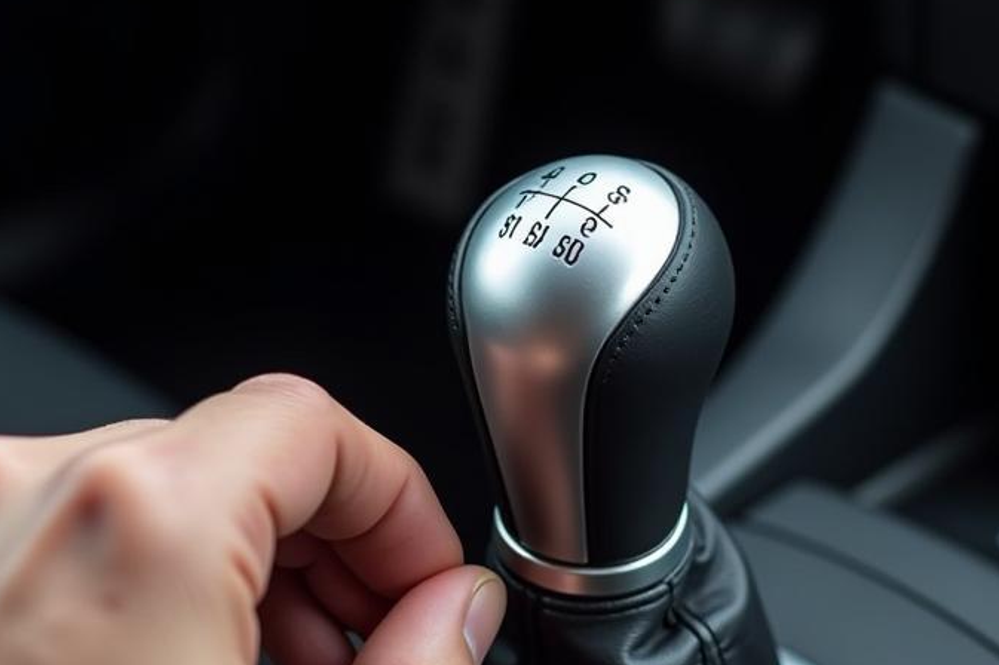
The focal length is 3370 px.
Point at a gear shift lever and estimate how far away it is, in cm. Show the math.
Position in the image: (590, 365)
Opposite edges: (587, 593), (593, 155)
Apparent size = sqrt((593 - 587)^2 + (593 - 155)^2) = 438 px
Real size ≈ 10.3 cm
Depth = focal length * real size / apparent size = 3370 * 10.3 / 438 = 79.2 cm
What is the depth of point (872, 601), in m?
1.01
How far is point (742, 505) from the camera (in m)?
1.06
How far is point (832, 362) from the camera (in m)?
1.11
